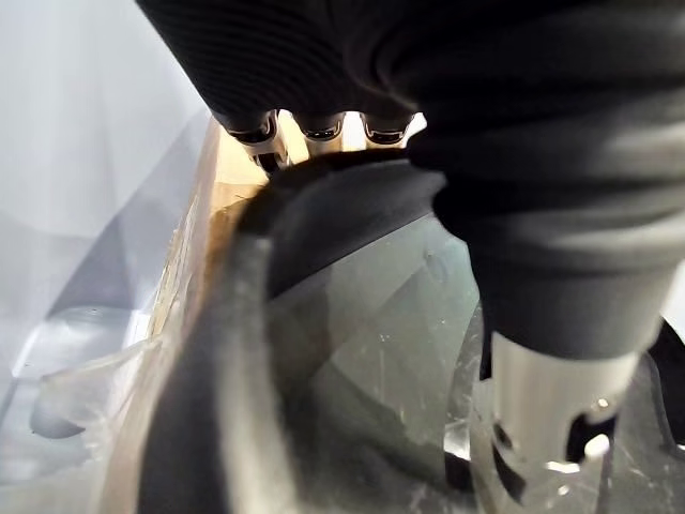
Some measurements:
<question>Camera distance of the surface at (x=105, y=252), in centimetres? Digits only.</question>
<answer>32.6</answer>
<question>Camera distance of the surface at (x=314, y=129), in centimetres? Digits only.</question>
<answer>12.4</answer>
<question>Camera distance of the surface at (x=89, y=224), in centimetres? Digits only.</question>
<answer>30.3</answer>
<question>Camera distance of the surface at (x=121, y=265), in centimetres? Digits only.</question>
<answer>34.4</answer>
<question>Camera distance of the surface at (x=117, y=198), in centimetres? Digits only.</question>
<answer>30.4</answer>
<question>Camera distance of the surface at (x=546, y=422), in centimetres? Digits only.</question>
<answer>6.9</answer>
